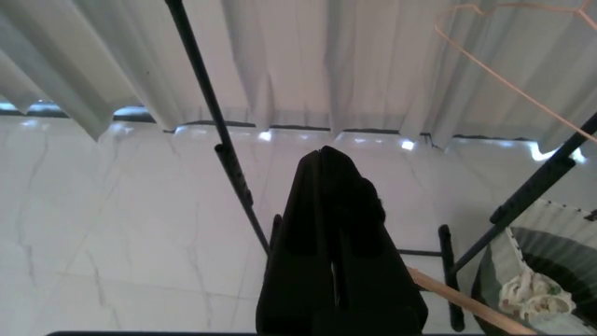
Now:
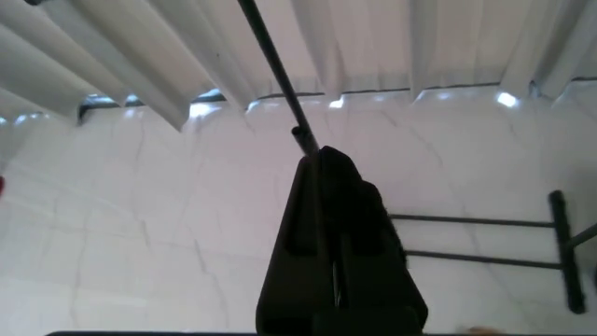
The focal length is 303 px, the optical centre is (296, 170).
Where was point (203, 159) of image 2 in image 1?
[118, 179]
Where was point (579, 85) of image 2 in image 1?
[460, 141]
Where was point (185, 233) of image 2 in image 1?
[83, 260]
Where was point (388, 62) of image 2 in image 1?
[313, 102]
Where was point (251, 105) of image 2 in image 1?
[178, 128]
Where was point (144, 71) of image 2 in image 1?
[59, 78]
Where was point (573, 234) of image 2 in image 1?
[455, 262]
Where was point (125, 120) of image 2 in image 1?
[24, 131]
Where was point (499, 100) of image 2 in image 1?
[403, 146]
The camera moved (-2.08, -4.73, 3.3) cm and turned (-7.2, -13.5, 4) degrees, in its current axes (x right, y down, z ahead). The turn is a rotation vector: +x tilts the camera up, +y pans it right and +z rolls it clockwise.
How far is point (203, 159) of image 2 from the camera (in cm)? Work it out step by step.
Same point in image 1: (118, 179)
Lens distortion: small
Without the rotation = (118, 179) rotated by (7.2, 13.5, -4) degrees = (203, 151)
Parallax in y = 151 − 159 = -8 px, too small to triangulate
Depth ≈ 172.4 cm
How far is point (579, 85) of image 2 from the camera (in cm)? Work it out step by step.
Same point in image 1: (460, 141)
Lens distortion: small
Without the rotation = (460, 141) rotated by (7.2, 13.5, -4) degrees = (570, 76)
Parallax in x = 570 − 579 = -9 px, too small to triangulate
Depth ≈ 126.2 cm
